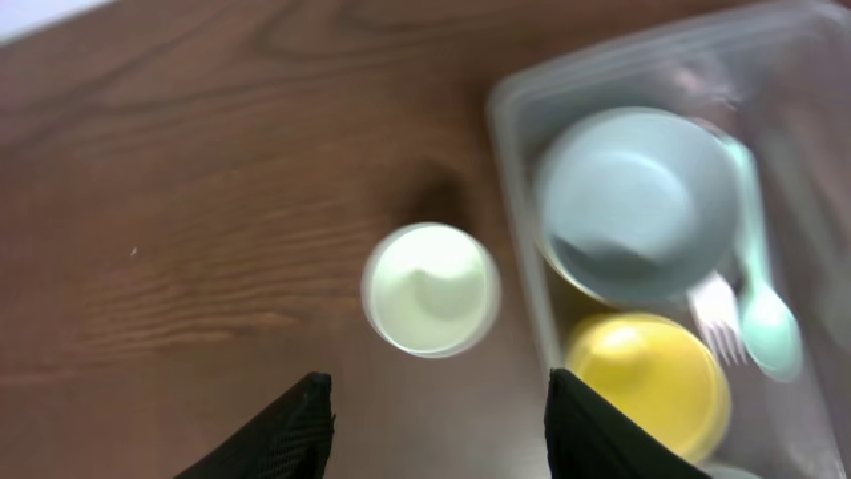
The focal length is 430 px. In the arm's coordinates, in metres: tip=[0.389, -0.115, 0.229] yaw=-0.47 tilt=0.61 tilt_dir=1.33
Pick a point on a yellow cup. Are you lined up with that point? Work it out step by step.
Yellow cup: at (642, 361)
Spot straight below the gripper: (469, 337)
Offset right in the image ≈ 0.095 m
Offset up in the image ≈ -0.011 m
Image right, in the arm's axes = (cos(yaw), sin(yaw)) = (cos(-0.47), sin(-0.47)) = (0.892, -0.453)
Image up, in the arm's axes = (-sin(yaw), cos(yaw)) = (0.453, 0.892)
Move = offset right * image right + offset up * image up = 0.095 * (0.892, -0.453) + (-0.011) * (0.453, 0.892) = (0.080, -0.053) m
Target = tip + move = (0.389, -0.115) + (0.080, -0.053) = (0.469, -0.168) m
Length of the move = sqrt(0.080^2 + (-0.053)^2) = 0.096 m
Lined up (within 0.02 m)? 0.096 >= 0.02, so no
